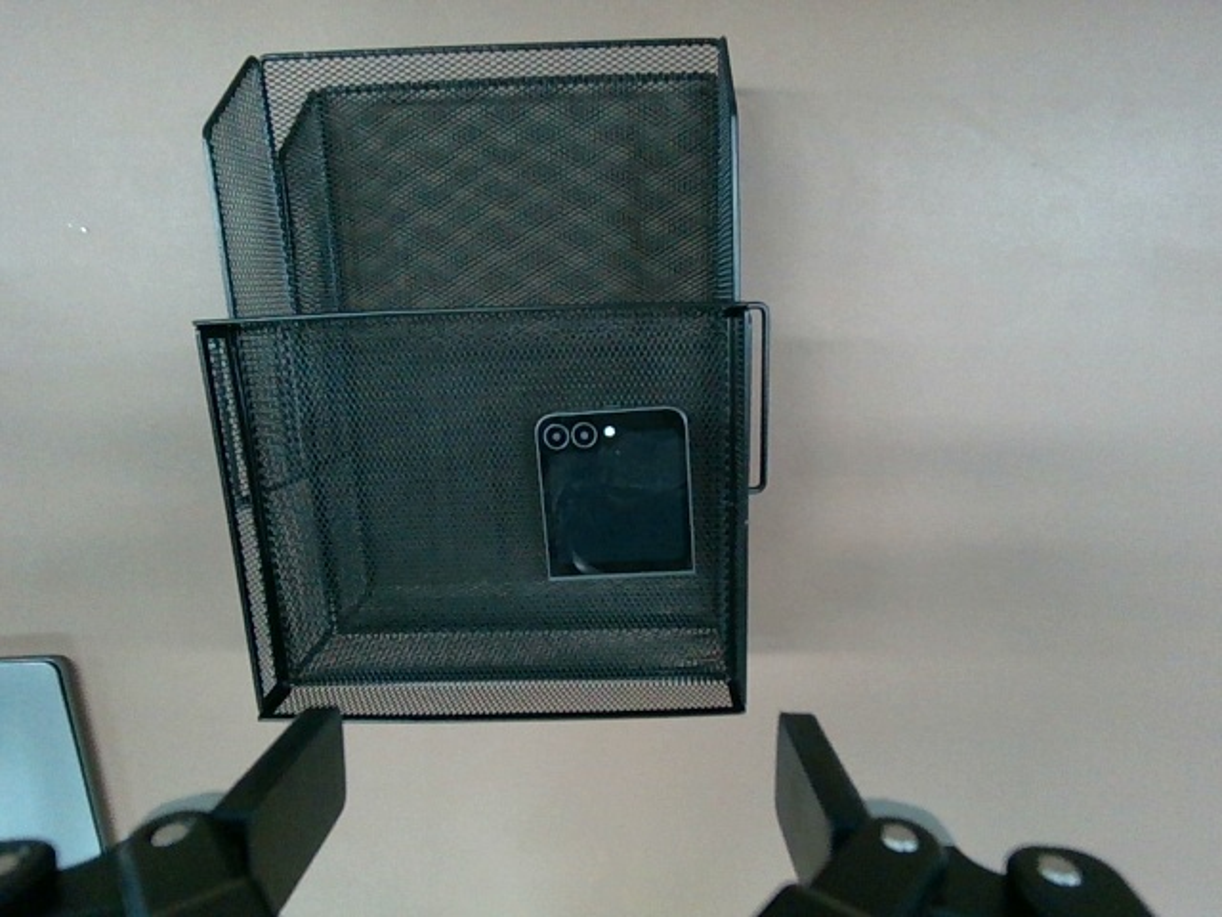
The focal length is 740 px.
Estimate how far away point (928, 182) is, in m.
0.45
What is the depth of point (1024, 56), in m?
0.43
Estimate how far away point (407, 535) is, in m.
0.50
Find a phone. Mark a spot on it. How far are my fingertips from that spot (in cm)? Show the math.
Where the fingertips would meet: at (567, 730), depth: about 16.4 cm
Phone: at (613, 467), depth: about 35.1 cm
Ahead = object depth - fingertip depth = 35.1 - 16.4 = 18.7 cm
Right of the fingertips: about 1.0 cm
Down from the fingertips: about -5.7 cm
Straight-line distance = sqrt(ahead^2 + right^2 + down^2) = sqrt(18.7^2 + 1.0^2 + (-5.7)^2) = 19.6 cm
